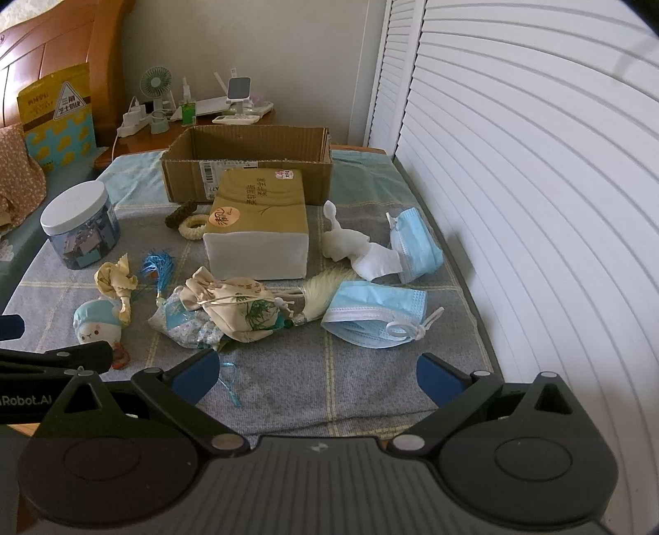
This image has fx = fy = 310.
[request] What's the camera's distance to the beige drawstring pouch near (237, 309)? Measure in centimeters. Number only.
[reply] 22.1
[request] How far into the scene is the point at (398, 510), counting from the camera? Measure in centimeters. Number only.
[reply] 3.8
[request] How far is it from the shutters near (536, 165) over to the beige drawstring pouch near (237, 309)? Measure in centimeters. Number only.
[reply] 27.9
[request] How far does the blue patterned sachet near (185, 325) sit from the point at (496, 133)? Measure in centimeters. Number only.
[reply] 35.4
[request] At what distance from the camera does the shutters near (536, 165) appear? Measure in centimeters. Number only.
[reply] 20.6
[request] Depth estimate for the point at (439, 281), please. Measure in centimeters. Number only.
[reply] 32.1
